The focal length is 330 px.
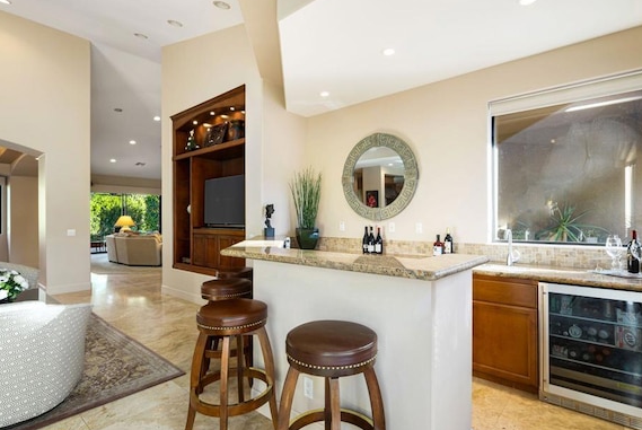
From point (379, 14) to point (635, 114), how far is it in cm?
217

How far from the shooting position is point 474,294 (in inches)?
102

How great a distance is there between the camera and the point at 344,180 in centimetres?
404

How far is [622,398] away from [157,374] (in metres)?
3.33

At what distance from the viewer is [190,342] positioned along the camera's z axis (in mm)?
3413

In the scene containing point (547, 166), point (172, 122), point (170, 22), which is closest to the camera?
point (547, 166)

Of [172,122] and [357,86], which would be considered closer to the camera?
[357,86]

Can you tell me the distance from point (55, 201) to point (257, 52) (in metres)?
4.55

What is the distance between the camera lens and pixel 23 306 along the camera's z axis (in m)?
2.04

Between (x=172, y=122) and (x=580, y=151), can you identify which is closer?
(x=580, y=151)

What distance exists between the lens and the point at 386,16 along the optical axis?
210cm

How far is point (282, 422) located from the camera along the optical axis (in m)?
1.40

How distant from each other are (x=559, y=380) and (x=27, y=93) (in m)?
7.55

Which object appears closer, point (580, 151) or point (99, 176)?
point (580, 151)

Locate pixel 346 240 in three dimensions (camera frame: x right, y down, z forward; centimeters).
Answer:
(32, 32, 401)

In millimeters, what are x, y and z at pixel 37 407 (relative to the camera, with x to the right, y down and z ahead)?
(-1789, 1219, 2078)

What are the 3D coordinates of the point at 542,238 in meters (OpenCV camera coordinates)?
(1.96, 0.21, 2.89)

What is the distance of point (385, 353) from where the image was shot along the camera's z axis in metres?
1.56

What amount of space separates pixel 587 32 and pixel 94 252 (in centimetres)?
1465

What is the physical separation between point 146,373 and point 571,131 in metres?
4.13

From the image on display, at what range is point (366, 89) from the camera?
11.4ft

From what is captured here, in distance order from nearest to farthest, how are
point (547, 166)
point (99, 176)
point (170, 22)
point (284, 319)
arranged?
point (284, 319) → point (547, 166) → point (170, 22) → point (99, 176)

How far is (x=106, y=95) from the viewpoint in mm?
7042
